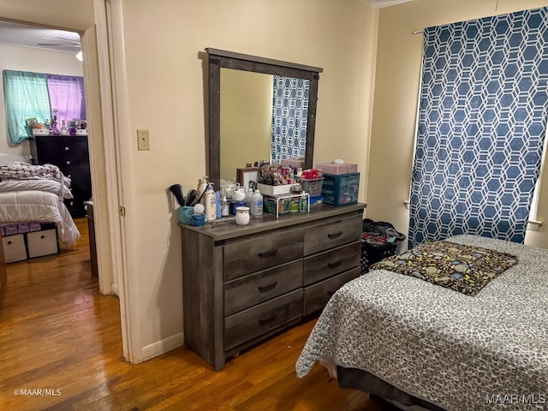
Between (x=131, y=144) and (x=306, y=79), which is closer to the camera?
(x=131, y=144)

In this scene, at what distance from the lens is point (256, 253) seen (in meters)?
2.20

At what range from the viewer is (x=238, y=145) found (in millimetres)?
2455

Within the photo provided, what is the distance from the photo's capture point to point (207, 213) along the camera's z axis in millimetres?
2219

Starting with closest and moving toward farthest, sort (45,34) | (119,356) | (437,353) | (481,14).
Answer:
(437,353) → (119,356) → (481,14) → (45,34)

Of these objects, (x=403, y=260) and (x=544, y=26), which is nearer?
(x=403, y=260)

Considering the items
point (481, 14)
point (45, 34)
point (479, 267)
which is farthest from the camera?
point (45, 34)

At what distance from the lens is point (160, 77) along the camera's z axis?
81.6 inches

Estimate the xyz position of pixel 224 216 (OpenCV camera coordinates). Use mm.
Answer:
(-301, 65, 2328)

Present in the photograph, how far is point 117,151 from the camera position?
1999 millimetres

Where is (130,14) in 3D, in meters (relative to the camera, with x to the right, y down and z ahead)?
(-0.72, -0.96, 1.92)

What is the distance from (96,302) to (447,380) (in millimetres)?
2591

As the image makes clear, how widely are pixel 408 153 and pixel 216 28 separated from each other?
191 centimetres

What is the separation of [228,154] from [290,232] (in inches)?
24.7

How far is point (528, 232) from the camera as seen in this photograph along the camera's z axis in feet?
8.87

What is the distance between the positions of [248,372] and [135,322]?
2.32ft

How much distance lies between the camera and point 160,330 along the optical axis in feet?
7.58

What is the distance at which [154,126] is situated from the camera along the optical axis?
210 centimetres

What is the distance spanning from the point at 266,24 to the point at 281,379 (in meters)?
2.20

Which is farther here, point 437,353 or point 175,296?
point 175,296

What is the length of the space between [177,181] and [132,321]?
846mm

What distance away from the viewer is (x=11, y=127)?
5.53m

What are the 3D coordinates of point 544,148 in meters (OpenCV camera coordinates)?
(1.82, -0.38, 2.56)
